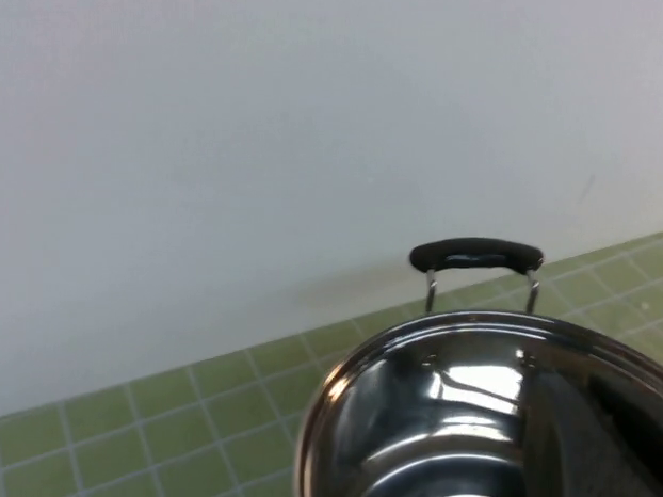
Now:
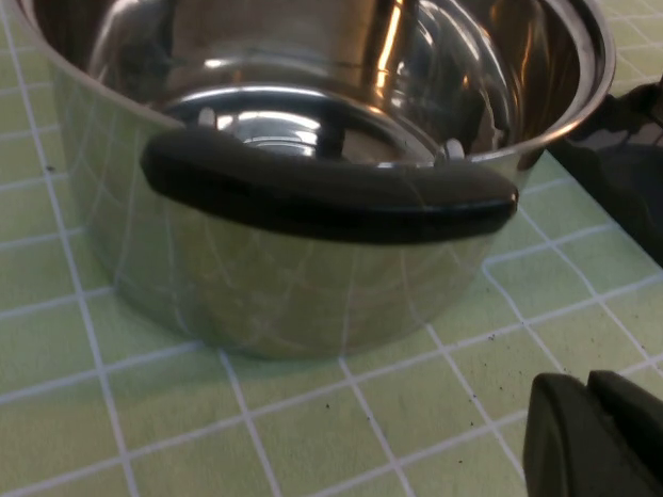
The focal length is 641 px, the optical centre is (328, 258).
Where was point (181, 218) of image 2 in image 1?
out of view
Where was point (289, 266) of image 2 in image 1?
out of view
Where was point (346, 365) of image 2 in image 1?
out of view
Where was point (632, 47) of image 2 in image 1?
out of view
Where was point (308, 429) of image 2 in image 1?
out of view
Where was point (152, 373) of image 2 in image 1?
out of view
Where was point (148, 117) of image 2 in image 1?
out of view
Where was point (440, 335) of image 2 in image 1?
out of view
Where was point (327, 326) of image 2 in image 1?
out of view
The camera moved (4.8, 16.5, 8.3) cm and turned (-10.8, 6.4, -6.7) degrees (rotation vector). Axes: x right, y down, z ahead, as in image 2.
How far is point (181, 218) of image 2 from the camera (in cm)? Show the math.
In image 1: out of view, so can't triangulate
Depth ≈ 21.9 cm
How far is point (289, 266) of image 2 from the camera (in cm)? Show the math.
In image 1: out of view, so can't triangulate
Depth ≈ 22.3 cm
